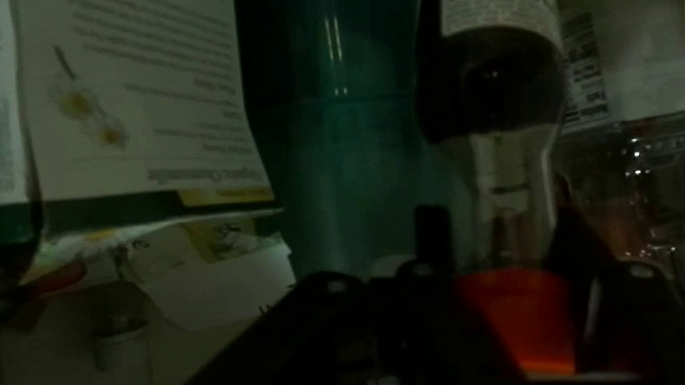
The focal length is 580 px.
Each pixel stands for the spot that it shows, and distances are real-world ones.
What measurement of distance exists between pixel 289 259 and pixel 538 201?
84 mm

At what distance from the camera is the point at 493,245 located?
14.8cm

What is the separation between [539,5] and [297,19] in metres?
0.08

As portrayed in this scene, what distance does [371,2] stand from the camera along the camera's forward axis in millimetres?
204

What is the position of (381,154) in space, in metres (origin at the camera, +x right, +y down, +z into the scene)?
(0.014, -0.013, 0.198)

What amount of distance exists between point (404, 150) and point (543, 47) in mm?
59

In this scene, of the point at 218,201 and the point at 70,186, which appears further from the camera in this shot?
the point at 218,201

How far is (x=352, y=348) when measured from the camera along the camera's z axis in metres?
0.12

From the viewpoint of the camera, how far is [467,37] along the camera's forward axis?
6.59 inches

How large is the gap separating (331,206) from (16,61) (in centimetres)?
9.8

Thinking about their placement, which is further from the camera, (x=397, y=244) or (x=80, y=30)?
(x=397, y=244)

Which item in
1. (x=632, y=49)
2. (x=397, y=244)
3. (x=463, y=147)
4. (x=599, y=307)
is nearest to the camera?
(x=599, y=307)

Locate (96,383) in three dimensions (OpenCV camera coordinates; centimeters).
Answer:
(-14.6, 11.4, 36.4)

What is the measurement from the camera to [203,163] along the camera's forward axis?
6.50 inches

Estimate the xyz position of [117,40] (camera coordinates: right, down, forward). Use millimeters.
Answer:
(-56, -38, 150)

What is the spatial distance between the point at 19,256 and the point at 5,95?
3.4cm

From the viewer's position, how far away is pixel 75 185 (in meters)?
0.13

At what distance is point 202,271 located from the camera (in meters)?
0.20

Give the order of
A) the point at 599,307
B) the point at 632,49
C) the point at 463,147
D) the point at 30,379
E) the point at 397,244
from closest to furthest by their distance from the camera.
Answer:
the point at 599,307
the point at 463,147
the point at 397,244
the point at 632,49
the point at 30,379

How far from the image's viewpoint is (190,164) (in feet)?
0.53

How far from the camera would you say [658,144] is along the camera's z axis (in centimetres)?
22.6

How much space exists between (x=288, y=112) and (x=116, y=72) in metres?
0.06

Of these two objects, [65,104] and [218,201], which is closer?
[65,104]
